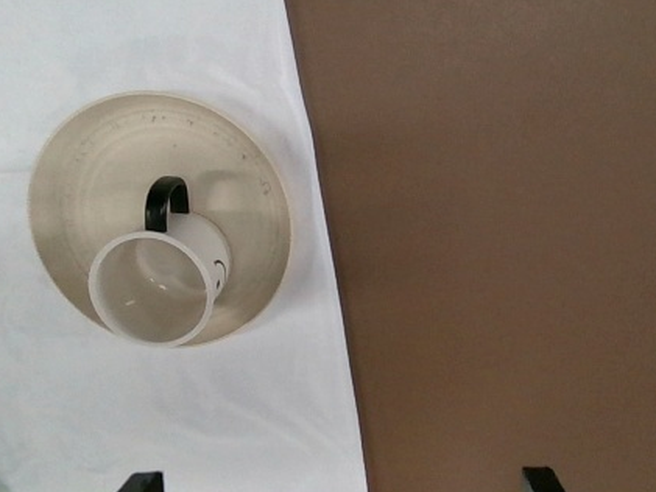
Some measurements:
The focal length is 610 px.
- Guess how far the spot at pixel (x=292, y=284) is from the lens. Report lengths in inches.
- 22.0 inches.
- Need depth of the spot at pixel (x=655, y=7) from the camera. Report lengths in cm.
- 46.6 centimeters.
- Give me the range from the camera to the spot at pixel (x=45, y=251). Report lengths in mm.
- 550 millimeters.
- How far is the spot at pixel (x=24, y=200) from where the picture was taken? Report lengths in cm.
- 56.3 centimeters.
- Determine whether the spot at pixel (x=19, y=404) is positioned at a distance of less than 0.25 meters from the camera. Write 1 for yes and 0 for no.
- 0
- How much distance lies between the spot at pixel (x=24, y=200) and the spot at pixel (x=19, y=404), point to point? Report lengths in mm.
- 211 millimeters.
